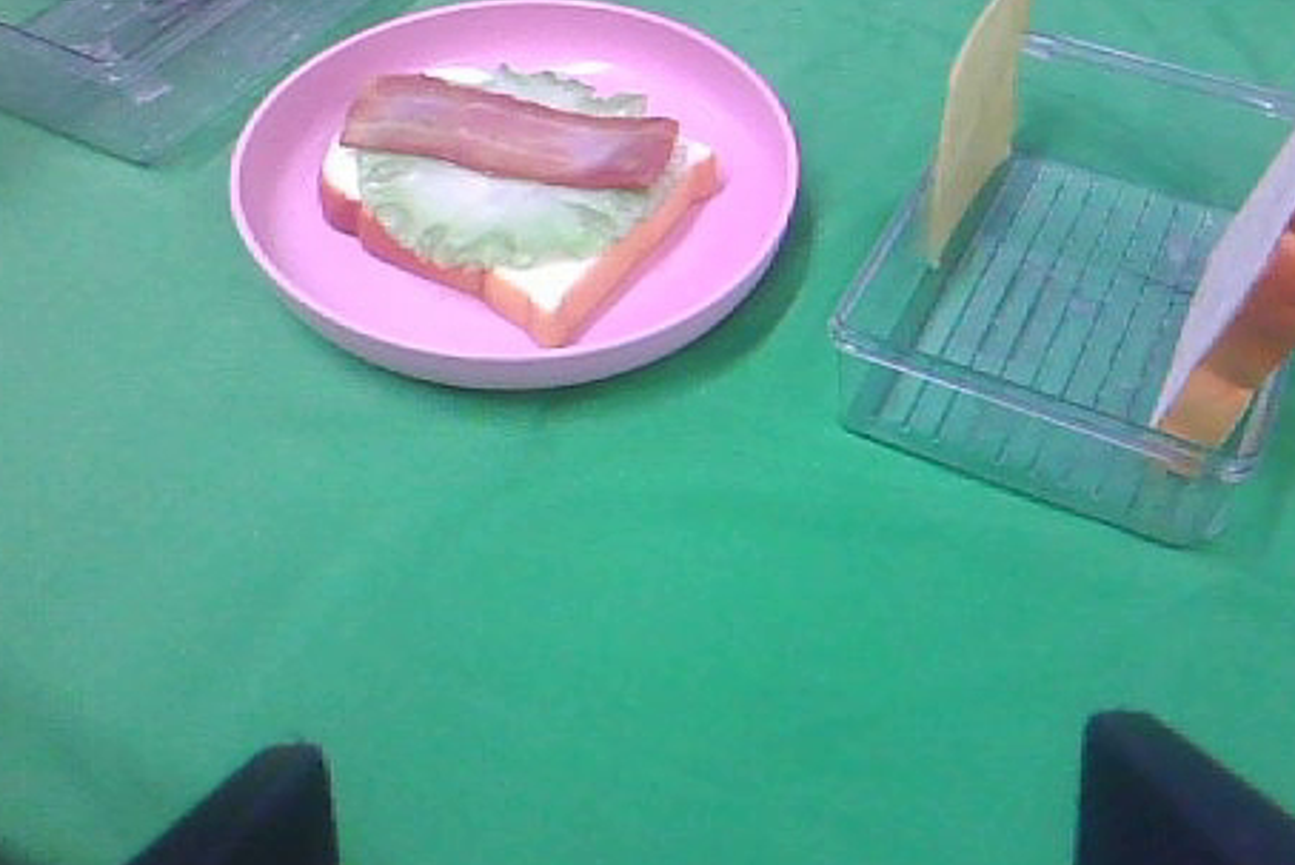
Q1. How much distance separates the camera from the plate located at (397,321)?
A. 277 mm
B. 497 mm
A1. B. 497 mm

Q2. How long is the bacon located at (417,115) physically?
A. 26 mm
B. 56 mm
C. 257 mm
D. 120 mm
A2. D. 120 mm

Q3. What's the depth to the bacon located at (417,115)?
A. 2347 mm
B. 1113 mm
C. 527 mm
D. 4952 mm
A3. C. 527 mm

